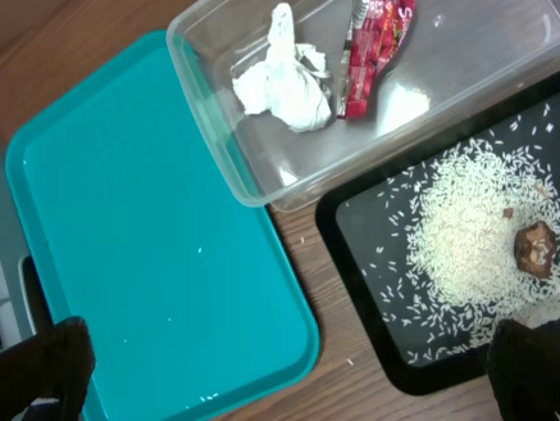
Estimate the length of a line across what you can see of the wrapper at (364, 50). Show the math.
Actual size ≈ 4.4 cm
Edges: (346, 46), (394, 57)
Size in the image = √((394 - 346)² + (57 - 46)²) = 49 px
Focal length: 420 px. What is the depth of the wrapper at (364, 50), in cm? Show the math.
Depth = focal length · actual size / size in the image = 420 · 4.4 / 49 = 37.7 cm
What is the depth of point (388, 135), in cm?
30.5
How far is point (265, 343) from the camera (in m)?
0.422
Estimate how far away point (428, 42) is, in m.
0.385
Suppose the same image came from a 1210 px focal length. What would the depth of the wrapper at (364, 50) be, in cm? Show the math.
Depth = focal length · actual size / size in the image = 1210 · 4.4 / 49 = 108.7 cm
